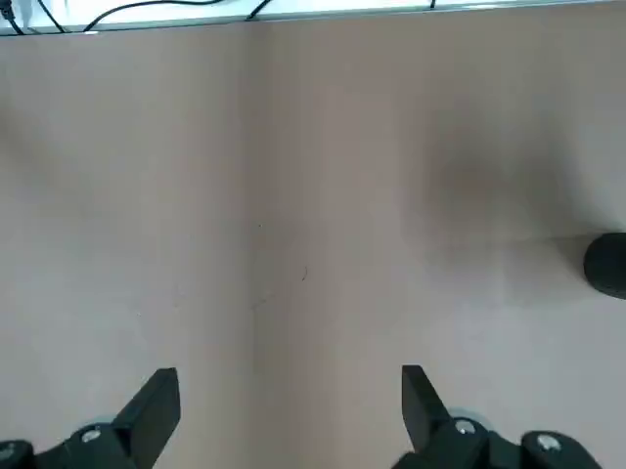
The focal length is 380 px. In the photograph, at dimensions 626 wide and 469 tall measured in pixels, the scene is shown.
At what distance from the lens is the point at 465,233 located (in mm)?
552

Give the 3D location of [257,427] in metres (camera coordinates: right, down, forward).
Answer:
(-0.085, 0.287, 0.565)

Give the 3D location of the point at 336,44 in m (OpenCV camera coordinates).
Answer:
(0.033, -0.280, 0.549)

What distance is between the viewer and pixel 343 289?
55.8cm

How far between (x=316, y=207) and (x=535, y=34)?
0.403 meters

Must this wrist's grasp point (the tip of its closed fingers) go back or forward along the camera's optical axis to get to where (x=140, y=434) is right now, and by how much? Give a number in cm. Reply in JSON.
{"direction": "back", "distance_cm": 4.6}

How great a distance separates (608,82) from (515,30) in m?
0.153

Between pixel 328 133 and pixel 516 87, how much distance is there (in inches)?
11.09

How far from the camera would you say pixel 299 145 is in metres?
0.554

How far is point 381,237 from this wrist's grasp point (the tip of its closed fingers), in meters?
0.417

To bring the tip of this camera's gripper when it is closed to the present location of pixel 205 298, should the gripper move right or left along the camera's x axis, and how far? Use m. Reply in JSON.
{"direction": "left", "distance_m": 0.152}

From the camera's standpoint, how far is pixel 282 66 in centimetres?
55.1

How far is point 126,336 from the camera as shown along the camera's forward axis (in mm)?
565

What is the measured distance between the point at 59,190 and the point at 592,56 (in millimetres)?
805

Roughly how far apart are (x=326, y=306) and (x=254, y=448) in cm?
24.2

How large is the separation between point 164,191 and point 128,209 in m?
0.061

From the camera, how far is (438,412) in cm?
10.6

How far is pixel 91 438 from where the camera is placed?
9.5 cm

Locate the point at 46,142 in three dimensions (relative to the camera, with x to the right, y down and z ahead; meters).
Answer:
(-0.400, -0.141, 0.560)

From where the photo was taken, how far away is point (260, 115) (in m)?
0.554

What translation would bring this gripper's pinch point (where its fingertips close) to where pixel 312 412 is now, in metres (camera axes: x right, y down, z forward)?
(0.006, 0.209, 0.407)

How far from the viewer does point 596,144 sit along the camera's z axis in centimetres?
54.5
